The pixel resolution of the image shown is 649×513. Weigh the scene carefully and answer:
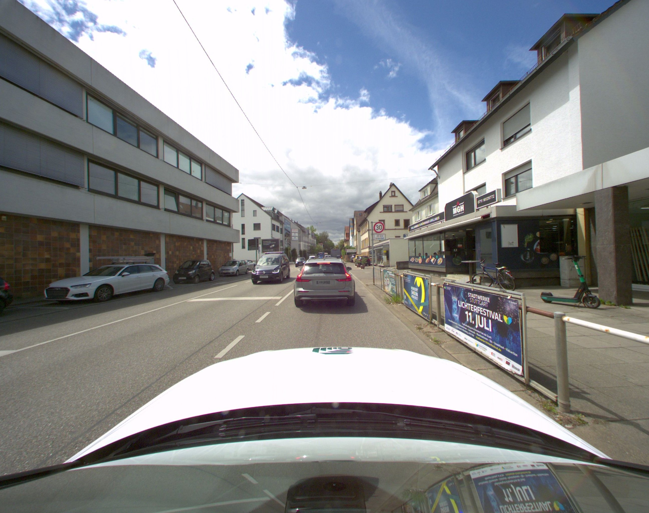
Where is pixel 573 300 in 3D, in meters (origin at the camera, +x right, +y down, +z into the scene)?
(6.14, 1.14, 6.10)

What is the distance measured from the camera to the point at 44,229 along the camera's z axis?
36.8ft

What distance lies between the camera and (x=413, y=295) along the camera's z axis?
20.2 ft

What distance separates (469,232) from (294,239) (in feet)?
184

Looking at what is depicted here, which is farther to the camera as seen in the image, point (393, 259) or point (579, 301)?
point (393, 259)

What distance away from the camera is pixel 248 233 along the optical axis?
55763mm

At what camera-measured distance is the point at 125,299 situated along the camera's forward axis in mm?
10393

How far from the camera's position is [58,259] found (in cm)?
1173

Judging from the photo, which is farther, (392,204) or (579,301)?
(392,204)

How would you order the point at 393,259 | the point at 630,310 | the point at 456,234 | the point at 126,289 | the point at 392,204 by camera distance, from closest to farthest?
1. the point at 630,310
2. the point at 126,289
3. the point at 456,234
4. the point at 393,259
5. the point at 392,204

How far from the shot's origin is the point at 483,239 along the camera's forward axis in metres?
10.1

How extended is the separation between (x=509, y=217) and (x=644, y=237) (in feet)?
11.9

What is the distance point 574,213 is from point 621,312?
5627 mm

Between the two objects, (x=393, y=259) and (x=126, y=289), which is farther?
(x=393, y=259)

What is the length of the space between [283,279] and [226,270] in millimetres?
8783

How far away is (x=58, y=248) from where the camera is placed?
11697 millimetres

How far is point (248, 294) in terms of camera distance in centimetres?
999

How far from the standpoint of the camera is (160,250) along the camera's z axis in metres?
17.9

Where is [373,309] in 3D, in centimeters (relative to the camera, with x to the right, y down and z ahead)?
(128, 154, 700)

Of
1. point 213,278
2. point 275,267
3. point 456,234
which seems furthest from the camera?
point 213,278

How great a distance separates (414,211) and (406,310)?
3148 cm

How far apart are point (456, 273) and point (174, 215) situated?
19.9 meters

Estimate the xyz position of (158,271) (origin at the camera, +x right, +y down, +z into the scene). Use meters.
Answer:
(-8.78, 0.85, 12.50)
